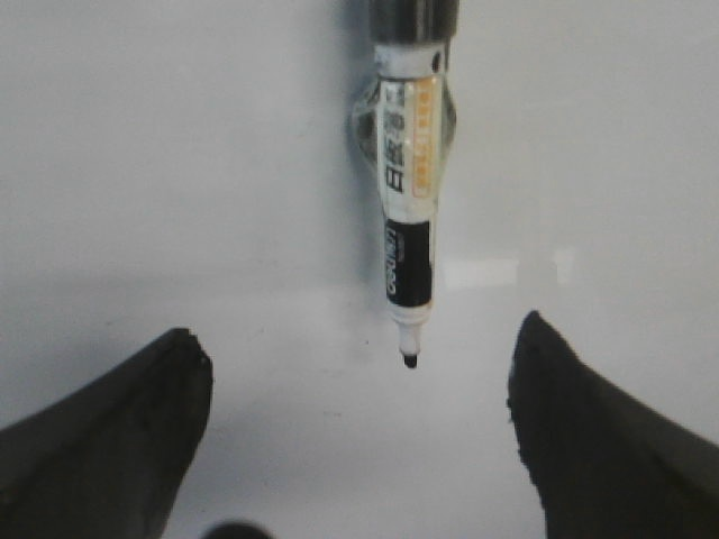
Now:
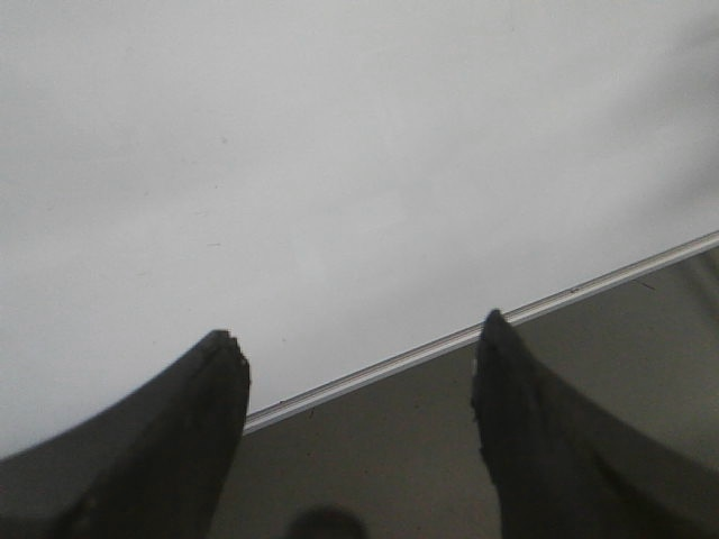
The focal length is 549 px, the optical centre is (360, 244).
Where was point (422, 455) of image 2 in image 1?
out of view
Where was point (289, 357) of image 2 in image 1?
out of view
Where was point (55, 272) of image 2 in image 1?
hidden
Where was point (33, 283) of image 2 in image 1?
hidden
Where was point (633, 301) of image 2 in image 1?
out of view
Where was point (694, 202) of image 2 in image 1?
out of view
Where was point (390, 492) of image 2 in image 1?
out of view
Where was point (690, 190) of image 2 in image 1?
out of view
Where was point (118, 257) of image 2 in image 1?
hidden
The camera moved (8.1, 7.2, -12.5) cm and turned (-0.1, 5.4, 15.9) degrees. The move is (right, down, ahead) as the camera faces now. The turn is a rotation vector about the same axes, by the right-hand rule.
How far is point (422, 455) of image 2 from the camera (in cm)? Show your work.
In image 1: out of view, so can't triangulate
Depth ≈ 108.8 cm
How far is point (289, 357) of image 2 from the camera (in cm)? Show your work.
In image 1: out of view, so can't triangulate
Depth ≈ 42.2 cm
